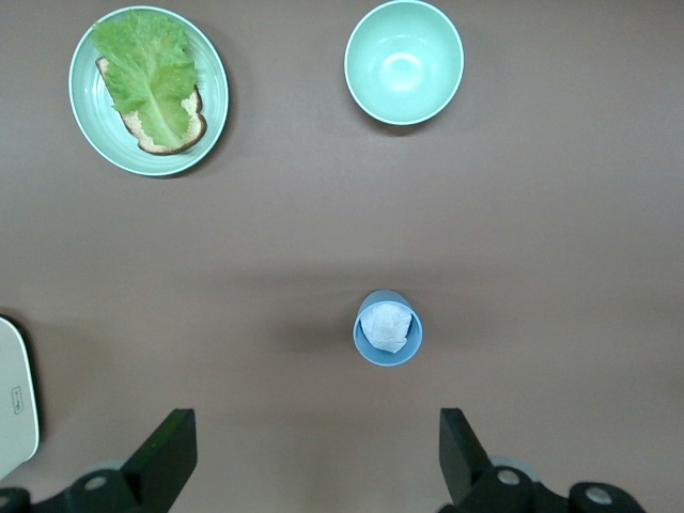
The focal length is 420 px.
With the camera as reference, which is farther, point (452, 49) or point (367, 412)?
point (367, 412)

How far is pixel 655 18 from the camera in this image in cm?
50.2

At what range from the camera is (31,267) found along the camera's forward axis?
0.580 meters

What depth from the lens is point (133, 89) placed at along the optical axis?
0.506 meters

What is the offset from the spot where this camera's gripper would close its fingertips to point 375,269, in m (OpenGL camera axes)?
(0.052, 0.050, -0.404)

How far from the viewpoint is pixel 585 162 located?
0.534 m

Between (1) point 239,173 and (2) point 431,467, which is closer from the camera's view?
(1) point 239,173

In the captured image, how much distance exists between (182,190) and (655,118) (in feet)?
2.037

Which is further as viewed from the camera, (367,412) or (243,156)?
(367,412)

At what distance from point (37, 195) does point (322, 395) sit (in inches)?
19.04

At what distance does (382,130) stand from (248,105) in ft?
0.577

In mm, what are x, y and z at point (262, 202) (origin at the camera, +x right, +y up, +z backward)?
(-111, 78, -555)

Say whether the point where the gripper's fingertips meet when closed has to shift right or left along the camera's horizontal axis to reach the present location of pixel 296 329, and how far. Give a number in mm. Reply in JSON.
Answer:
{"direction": "left", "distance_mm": 59}

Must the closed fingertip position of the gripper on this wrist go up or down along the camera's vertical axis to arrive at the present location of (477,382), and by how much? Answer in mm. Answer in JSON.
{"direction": "down", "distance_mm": 111}

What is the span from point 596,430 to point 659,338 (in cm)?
15.9

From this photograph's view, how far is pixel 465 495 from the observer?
0.352ft

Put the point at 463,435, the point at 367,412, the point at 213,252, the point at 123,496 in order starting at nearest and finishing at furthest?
the point at 123,496 < the point at 463,435 < the point at 213,252 < the point at 367,412

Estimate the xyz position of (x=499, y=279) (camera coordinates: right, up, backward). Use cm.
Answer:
(21.1, -2.5, -56.5)

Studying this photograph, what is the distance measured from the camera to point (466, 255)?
56.1 cm

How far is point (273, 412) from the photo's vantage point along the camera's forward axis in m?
0.610

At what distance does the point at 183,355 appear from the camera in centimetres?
59.8

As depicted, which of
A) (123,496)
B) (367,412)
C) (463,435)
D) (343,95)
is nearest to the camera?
(123,496)

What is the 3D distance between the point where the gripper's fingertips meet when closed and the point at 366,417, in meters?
0.476

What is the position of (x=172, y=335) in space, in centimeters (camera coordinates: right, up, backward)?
(-24.8, -10.6, -59.2)

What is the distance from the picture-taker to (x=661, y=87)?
1.690 feet

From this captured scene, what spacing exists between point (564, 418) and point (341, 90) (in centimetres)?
55.7
